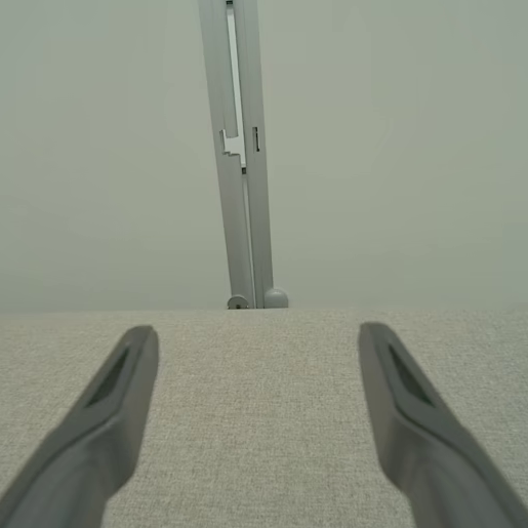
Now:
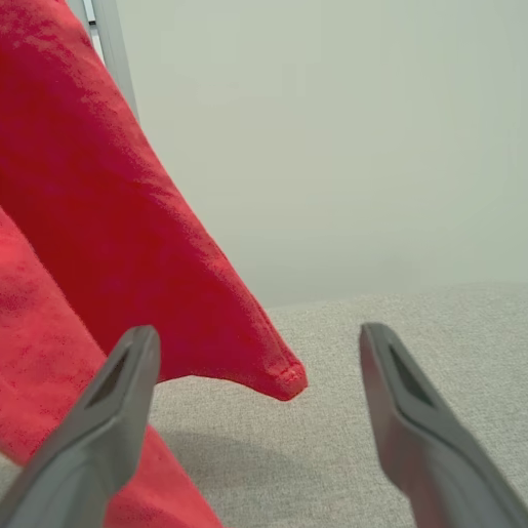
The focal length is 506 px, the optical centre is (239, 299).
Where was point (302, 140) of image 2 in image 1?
[427, 135]
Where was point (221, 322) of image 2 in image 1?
moved
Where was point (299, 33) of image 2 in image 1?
[440, 21]
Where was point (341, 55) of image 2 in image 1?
[482, 48]
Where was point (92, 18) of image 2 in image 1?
out of view
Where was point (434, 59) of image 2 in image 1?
out of view
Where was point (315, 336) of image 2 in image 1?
[441, 342]
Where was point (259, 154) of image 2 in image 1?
[379, 145]
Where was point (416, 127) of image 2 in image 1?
out of view
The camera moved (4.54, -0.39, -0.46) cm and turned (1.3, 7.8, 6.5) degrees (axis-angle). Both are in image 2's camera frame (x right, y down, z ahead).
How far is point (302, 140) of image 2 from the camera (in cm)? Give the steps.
Same point in image 1: (427, 135)
Lens distortion: small
Corrected for the turn = (427, 135) rotated by (-1.3, -7.8, -6.5) degrees = (333, 138)
Disparity in x = 333 - 302 = 31 px
Pixels from centre = 333 - 239 = 94 px
Depth = (focal length * move right - pixels from centre * move ahead) / disparity = (506 * 4.54 - 94 * (-0.46)) / 31 = (2297.24 - (-43.24)) / 31 = 2340.48 / 31 = 75.5 cm
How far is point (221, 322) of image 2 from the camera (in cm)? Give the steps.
Same point in image 1: it moved, so can't triangulate
Estimated depth ~ 23.7 cm
